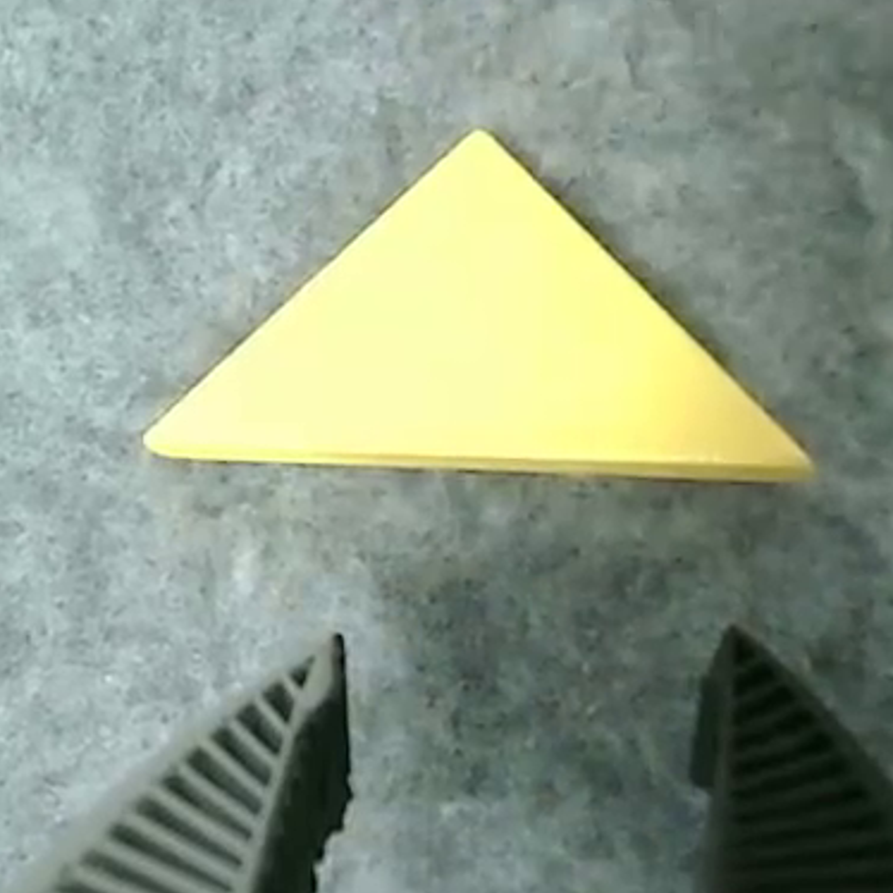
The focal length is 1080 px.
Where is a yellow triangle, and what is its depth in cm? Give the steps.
Pixel: (478, 325)
Edge pixels: (478, 470), (491, 133)
Apparent span = sqrt((491 - 478)^2 + (470 - 133)^2) = 337 px
Real span: about 4.4 cm
Distance from the camera = focal length * real span / apparent span = 1080 * 4.4 / 337 = 14.1 cm
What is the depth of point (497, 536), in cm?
13.7
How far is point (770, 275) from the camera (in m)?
0.13
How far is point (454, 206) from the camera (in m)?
0.14
